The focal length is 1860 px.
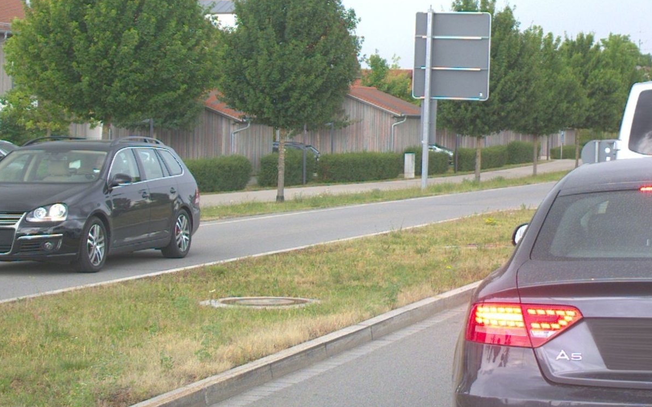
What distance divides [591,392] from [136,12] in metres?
32.8

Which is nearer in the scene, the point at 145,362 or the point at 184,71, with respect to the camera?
the point at 145,362

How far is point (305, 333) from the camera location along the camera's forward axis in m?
12.6

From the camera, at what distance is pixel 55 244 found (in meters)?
19.6

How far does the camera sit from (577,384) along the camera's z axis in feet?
20.3

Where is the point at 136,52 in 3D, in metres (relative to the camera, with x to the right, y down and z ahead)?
(-3.83, -3.03, 37.75)

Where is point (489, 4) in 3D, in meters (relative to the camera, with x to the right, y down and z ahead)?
(6.38, -7.73, 72.71)

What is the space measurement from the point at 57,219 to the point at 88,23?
18.8 meters

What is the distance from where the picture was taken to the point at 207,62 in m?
38.9

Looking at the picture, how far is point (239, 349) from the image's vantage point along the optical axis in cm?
1197

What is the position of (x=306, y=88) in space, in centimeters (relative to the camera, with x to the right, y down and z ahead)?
(-52, -306, 4986)

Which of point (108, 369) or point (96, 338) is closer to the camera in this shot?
point (108, 369)

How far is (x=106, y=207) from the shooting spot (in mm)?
20104

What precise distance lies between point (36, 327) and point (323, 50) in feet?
121

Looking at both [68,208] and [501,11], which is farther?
[501,11]

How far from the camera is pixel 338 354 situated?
12264mm

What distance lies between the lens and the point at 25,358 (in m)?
11.7

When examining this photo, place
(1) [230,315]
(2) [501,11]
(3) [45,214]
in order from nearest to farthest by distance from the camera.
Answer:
1. (1) [230,315]
2. (3) [45,214]
3. (2) [501,11]

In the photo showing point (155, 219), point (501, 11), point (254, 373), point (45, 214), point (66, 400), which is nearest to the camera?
point (66, 400)

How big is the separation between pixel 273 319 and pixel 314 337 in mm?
1681

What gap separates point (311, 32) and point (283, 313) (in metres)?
35.2

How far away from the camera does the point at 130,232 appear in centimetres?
2043

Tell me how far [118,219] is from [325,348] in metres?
8.38
